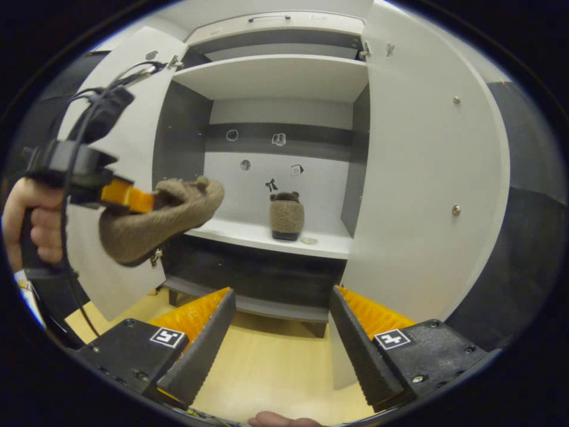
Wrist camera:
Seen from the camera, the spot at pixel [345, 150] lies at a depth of 58 cm.
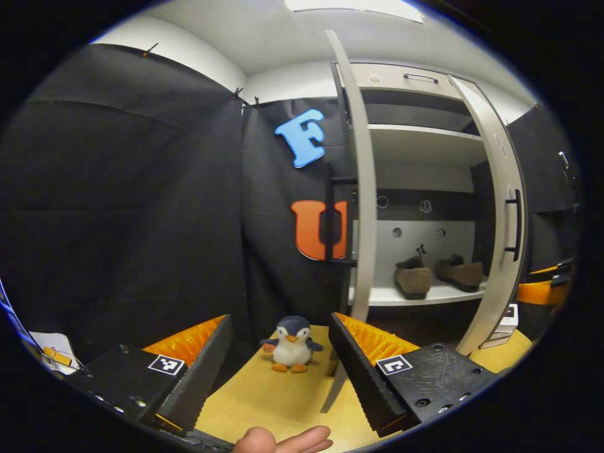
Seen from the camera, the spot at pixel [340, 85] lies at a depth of 39 cm.
